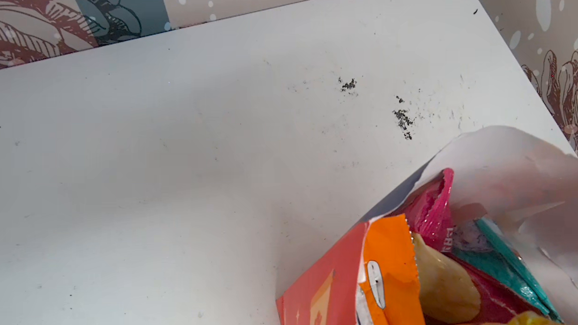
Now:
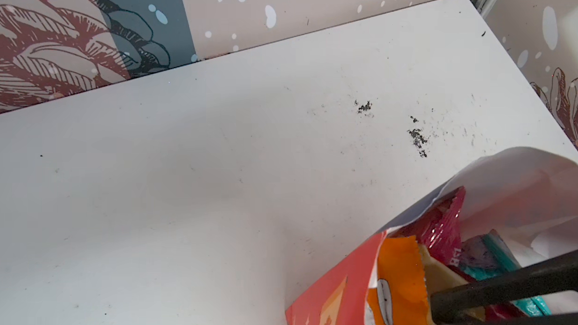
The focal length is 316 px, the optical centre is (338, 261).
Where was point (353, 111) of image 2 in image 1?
[336, 89]
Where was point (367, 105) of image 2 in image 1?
[352, 83]
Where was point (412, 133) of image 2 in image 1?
[397, 114]
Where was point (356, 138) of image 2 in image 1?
[339, 117]
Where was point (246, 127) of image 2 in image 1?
[223, 102]
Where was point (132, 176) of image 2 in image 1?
[100, 151]
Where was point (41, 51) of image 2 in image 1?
out of view
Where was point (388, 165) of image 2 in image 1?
[372, 147]
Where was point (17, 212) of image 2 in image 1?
out of view
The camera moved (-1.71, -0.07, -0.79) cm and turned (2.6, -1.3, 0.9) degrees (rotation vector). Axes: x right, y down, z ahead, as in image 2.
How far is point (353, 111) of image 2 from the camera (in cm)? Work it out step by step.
Match in image 1: (336, 89)
Lens distortion: small, but non-square pixels can throw off triangulation
Depth by eye: about 45.9 cm
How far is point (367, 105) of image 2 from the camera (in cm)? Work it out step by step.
Match in image 1: (352, 83)
Lens distortion: small, but non-square pixels can throw off triangulation
Depth by eye: about 46.9 cm
